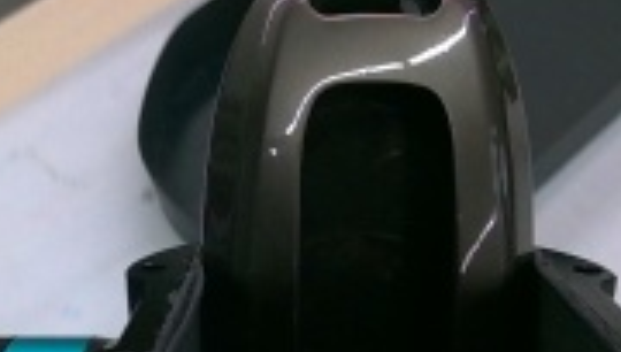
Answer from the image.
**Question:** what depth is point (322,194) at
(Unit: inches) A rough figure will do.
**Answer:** The camera is 3 in from point (322,194).

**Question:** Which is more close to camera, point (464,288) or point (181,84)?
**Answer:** Point (464,288) is closer to the camera.

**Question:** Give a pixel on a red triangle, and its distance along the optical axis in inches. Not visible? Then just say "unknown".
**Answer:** unknown

